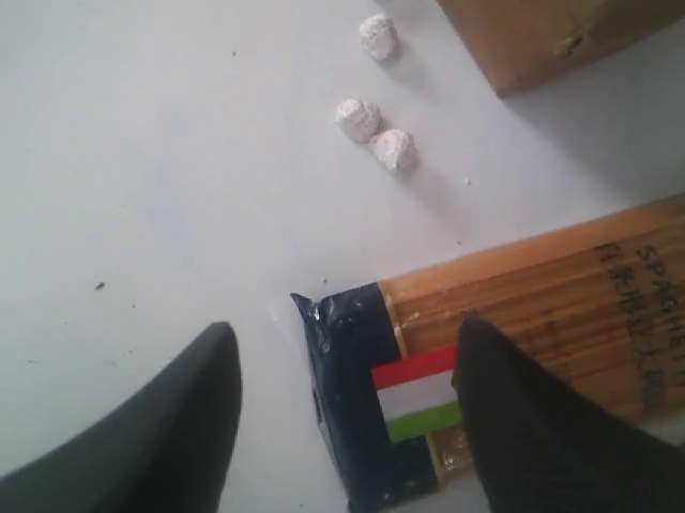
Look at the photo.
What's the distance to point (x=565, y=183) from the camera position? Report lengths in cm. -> 25.0 cm
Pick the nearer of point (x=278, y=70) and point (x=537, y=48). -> Point (x=537, y=48)
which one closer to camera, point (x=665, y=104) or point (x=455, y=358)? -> Point (x=455, y=358)
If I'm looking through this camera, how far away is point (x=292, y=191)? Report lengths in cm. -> 24.2 cm
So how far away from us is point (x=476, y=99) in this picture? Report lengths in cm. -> 25.3 cm
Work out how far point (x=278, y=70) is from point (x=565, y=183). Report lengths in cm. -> 14.5 cm
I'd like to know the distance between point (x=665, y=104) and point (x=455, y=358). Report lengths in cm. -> 16.4 cm
